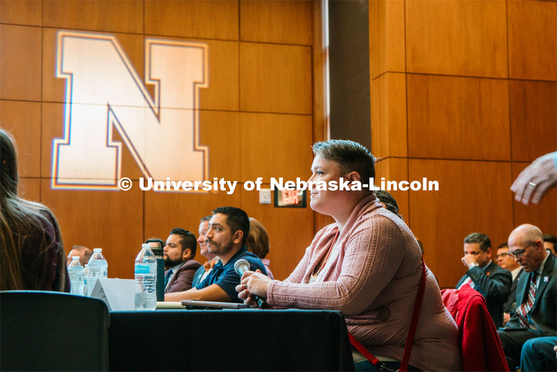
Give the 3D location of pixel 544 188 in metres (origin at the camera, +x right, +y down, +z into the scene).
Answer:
(0.63, 0.01, 1.41)

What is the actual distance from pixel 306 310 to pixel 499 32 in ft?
16.0

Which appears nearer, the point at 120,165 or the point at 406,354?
the point at 406,354

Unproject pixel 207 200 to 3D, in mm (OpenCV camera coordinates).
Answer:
(-751, 153, 6258)

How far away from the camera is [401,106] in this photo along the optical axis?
5.35m

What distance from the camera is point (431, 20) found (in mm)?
5504

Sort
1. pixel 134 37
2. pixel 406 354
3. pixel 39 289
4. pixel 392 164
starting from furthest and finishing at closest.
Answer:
pixel 134 37 → pixel 392 164 → pixel 406 354 → pixel 39 289

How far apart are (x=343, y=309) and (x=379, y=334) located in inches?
6.5

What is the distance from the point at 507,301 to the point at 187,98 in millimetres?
3704

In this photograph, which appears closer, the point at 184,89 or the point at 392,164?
the point at 392,164

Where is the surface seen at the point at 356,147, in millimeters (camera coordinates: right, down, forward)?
(281, -140, 2152)

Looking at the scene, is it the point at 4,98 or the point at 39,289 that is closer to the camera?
the point at 39,289

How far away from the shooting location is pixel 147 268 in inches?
84.7

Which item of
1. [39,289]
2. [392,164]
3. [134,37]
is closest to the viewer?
[39,289]

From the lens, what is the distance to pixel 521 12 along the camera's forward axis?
577 centimetres

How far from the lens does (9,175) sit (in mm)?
1548

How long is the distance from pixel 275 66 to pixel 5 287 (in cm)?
544

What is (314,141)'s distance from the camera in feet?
22.0

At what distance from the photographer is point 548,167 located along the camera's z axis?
1.42m

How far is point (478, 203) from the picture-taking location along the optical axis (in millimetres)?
5469

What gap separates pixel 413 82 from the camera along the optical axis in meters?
5.42

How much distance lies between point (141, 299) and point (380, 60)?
13.5 feet

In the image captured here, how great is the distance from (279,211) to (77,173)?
211cm
